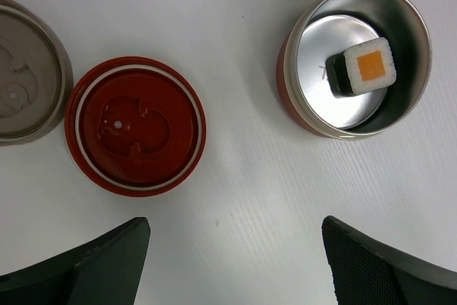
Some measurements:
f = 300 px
Q1. how far to the beige-grey lid at (11, 73) from the fingertips
A1. Looks like 23.8 cm.

Q2. Along the line the hand is pointing, how far ahead of the fingertips does the round steel tin at (304, 116) lie?
A2. The round steel tin at (304, 116) is 12.4 cm ahead.

Q3. If the end effector travels 7 cm straight along where it's pointed, does it stop short of the red lid at (134, 126)?
A3. Yes

